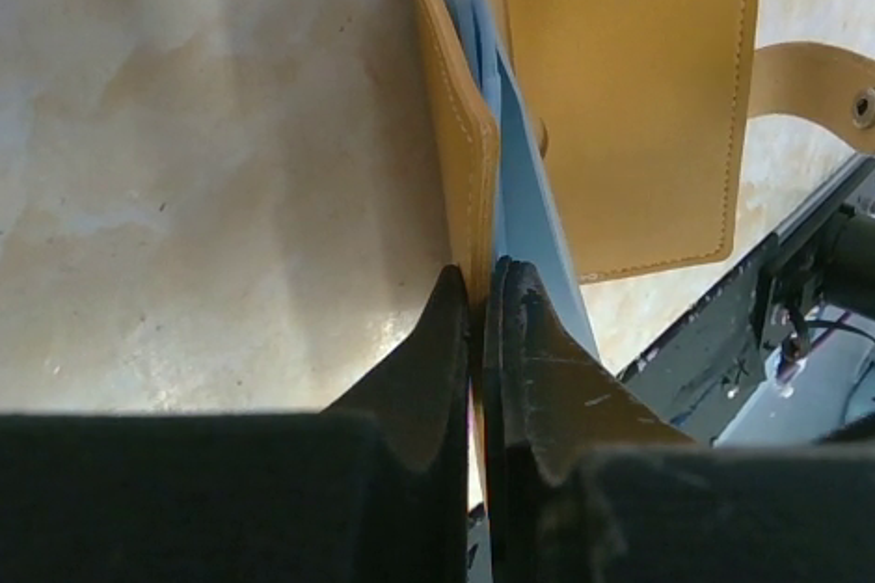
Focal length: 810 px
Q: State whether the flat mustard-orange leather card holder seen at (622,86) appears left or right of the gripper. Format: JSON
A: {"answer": "right"}
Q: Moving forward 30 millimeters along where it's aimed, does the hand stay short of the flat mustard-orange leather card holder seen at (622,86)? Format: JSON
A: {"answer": true}
